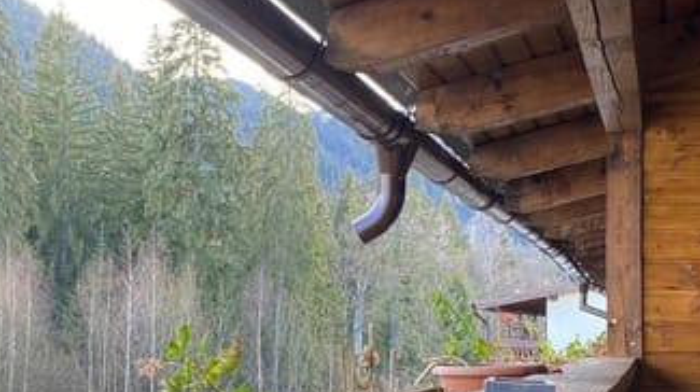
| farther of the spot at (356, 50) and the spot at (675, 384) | The spot at (675, 384). |
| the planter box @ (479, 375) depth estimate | 3.00 m. |
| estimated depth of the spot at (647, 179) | 3.39 m. |
